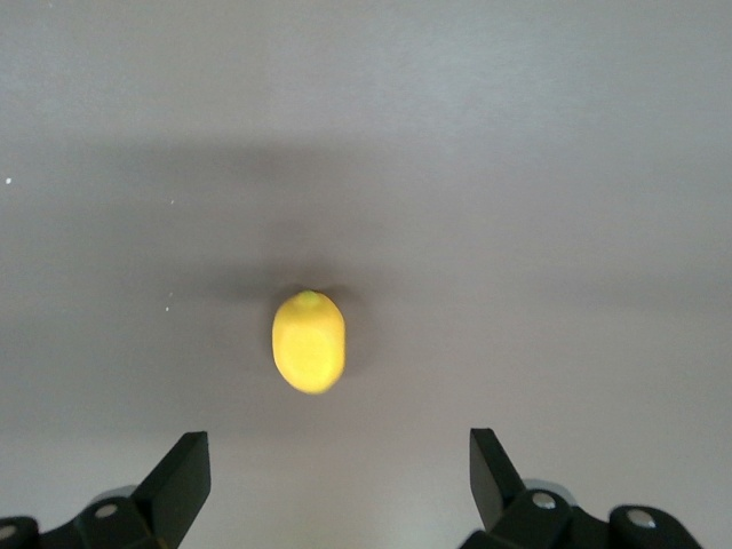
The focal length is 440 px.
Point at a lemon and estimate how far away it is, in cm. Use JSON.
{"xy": [309, 341], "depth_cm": 35.0}
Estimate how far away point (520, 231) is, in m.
0.37
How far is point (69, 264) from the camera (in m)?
0.38
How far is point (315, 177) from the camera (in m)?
0.36
